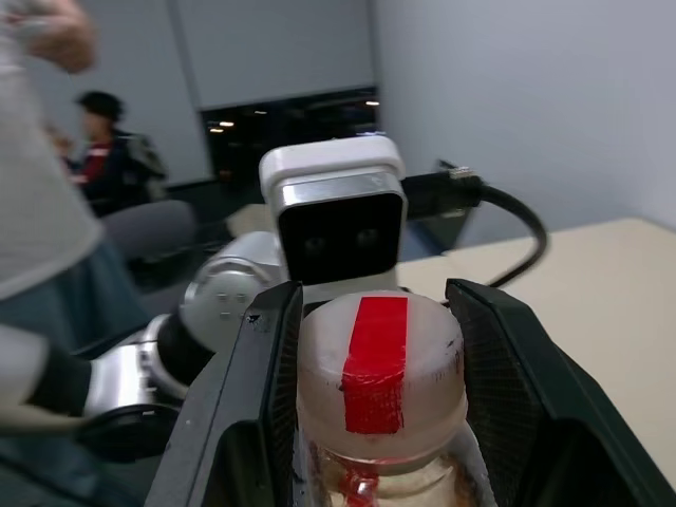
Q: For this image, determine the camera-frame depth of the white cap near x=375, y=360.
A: 3.3 in.
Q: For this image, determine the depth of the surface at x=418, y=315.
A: 3.4 in.
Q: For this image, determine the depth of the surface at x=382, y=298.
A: 3.6 in.
